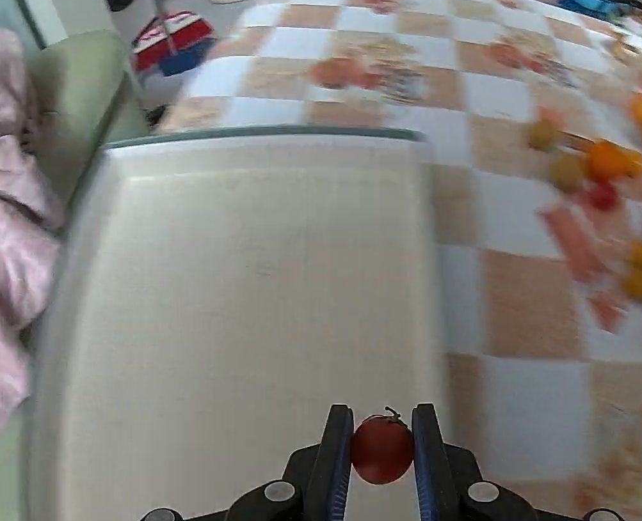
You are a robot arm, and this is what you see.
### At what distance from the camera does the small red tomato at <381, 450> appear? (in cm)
10.2 centimetres, roughly.

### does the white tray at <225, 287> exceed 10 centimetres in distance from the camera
yep

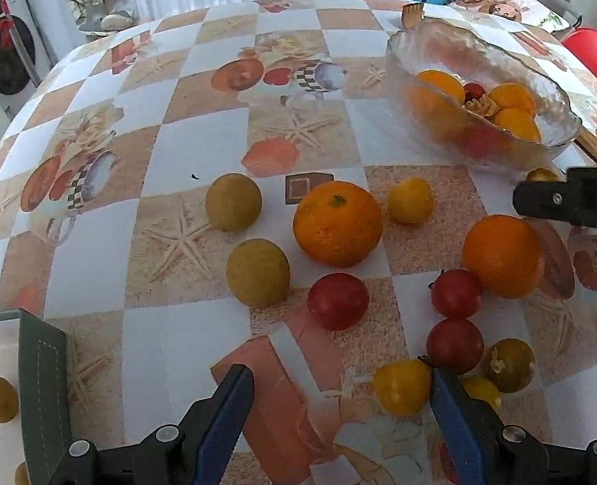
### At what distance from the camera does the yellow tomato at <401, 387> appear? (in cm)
10.0 centimetres, roughly.

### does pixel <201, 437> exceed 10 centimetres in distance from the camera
nope

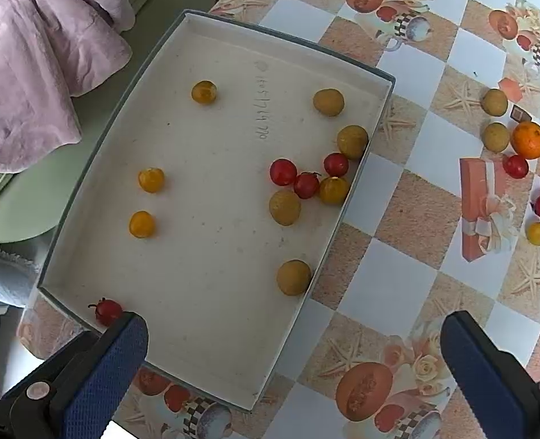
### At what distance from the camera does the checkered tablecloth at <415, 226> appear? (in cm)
27.0 centimetres, roughly.

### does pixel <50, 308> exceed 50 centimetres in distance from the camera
nope

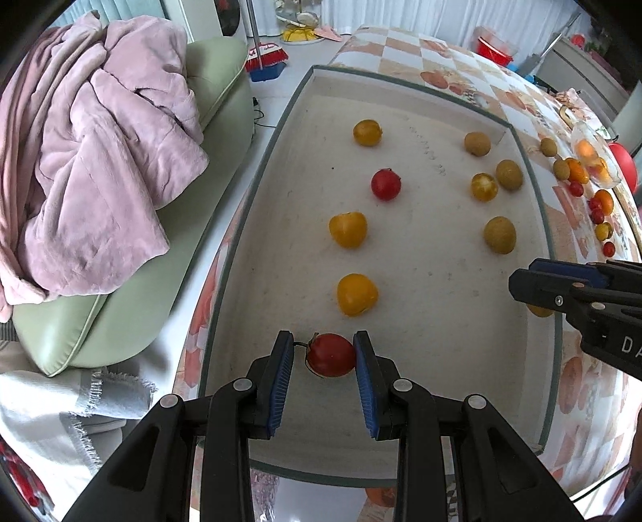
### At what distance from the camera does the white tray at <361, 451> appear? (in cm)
11.4 centimetres, roughly.

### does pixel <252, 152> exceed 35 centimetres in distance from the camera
yep

